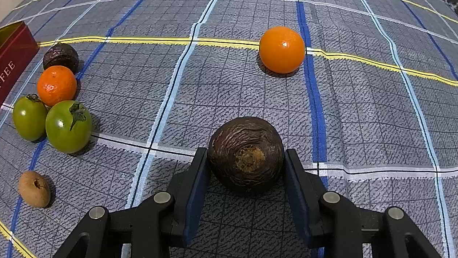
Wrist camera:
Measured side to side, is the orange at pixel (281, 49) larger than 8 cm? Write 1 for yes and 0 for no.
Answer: 0
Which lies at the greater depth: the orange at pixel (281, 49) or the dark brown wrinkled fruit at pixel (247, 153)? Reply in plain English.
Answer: Of the orange at pixel (281, 49) and the dark brown wrinkled fruit at pixel (247, 153), the more remote from the camera is the orange.
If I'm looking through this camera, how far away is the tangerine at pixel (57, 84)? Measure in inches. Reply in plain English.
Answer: The z-distance from the camera to the tangerine at pixel (57, 84) is 5.2 in.
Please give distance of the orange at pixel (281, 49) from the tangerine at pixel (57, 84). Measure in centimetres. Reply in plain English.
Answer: The distance of the orange at pixel (281, 49) from the tangerine at pixel (57, 84) is about 17.9 cm.
